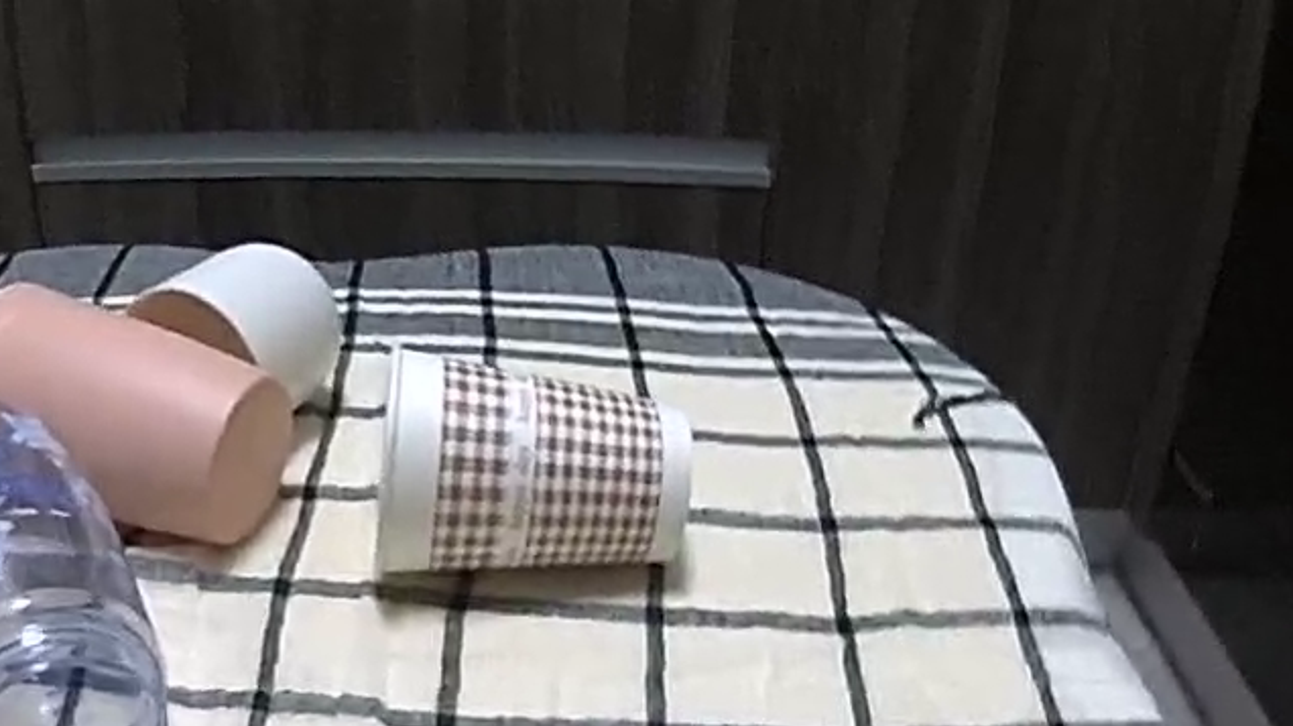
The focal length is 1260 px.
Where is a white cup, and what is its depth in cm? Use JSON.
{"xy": [263, 306], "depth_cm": 42.9}
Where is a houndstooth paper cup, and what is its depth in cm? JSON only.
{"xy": [499, 470], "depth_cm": 35.9}
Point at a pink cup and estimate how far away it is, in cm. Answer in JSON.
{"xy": [183, 434], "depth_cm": 37.2}
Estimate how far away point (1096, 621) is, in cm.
37.6
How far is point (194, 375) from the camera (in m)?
0.382
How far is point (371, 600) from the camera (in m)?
0.383
